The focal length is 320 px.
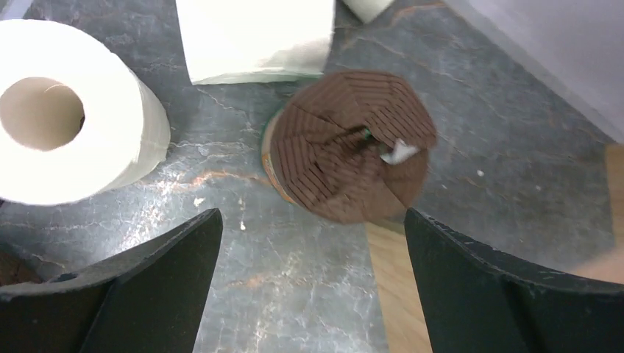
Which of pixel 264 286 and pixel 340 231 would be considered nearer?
pixel 264 286

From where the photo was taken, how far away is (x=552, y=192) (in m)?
0.425

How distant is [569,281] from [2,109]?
253mm

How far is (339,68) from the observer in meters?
0.330

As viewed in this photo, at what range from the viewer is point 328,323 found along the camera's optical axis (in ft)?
1.113

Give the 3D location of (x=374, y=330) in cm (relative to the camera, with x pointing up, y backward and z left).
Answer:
(-17.1, -35.6, -6.4)

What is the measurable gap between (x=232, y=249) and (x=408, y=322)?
18.0cm

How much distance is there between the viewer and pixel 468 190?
0.384m

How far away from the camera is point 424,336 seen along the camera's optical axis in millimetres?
275

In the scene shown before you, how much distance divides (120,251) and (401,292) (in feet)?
0.843

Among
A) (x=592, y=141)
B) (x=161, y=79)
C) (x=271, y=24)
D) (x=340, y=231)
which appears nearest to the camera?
(x=271, y=24)

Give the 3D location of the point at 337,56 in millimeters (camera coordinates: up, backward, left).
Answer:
(125, -328, -21)

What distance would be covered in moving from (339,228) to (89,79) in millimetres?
246

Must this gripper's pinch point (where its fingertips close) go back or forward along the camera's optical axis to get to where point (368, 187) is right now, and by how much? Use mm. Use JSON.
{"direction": "forward", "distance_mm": 64}

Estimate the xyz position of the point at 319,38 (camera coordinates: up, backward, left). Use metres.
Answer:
(0.100, -0.227, -0.002)

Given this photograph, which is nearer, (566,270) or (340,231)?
(340,231)

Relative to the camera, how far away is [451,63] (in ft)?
1.213

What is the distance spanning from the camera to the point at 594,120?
1.441ft

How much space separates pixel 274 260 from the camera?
0.319 m

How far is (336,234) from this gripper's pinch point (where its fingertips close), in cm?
19.4

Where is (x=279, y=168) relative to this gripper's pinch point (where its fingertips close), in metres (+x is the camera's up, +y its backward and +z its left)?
(0.025, -0.061, 0.023)

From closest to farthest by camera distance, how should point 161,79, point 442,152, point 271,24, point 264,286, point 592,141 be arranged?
point 271,24
point 161,79
point 264,286
point 442,152
point 592,141

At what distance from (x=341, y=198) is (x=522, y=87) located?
0.337 metres

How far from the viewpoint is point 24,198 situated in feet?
0.574

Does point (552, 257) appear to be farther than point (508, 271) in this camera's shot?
Yes

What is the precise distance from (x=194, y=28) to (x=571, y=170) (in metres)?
0.494

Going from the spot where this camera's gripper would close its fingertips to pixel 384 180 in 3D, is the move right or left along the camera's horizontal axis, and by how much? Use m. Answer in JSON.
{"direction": "right", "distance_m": 0.048}
